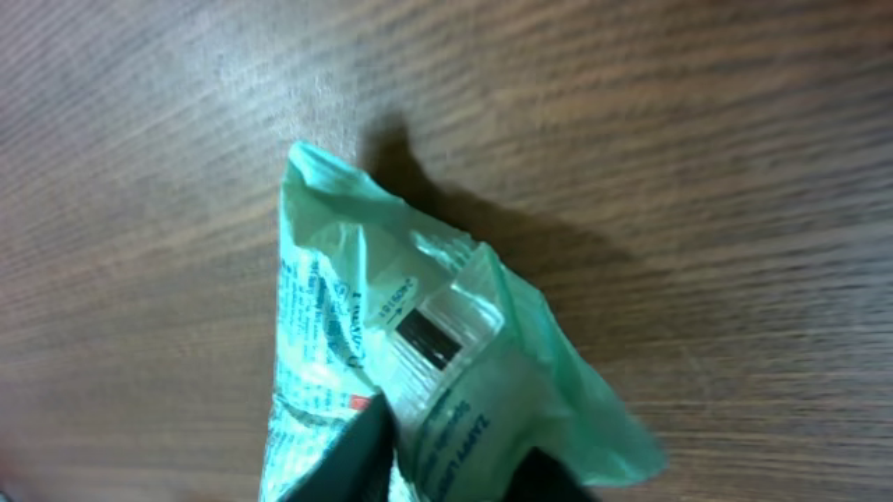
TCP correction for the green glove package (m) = 0.005 to the left, 0.027 up
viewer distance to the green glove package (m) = 0.078
